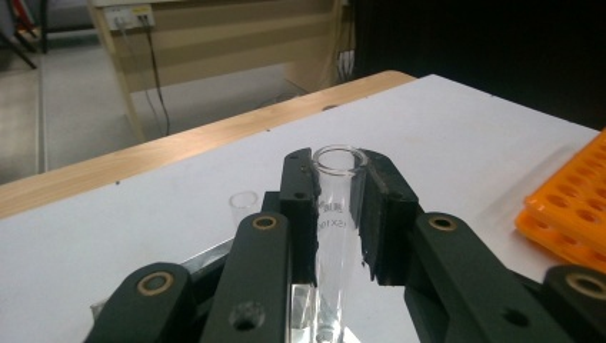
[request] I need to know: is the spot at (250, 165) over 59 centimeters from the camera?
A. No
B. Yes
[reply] A
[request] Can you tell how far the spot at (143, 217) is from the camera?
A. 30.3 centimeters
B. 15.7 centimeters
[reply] A
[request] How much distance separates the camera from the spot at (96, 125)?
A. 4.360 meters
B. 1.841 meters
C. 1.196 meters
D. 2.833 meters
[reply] B
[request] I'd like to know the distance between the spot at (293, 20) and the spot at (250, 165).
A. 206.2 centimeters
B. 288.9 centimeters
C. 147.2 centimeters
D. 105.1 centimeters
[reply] C
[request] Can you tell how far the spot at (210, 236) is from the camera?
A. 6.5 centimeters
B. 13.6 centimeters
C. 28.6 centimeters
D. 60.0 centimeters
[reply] C
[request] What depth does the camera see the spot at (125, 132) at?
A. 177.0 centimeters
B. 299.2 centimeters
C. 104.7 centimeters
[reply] A
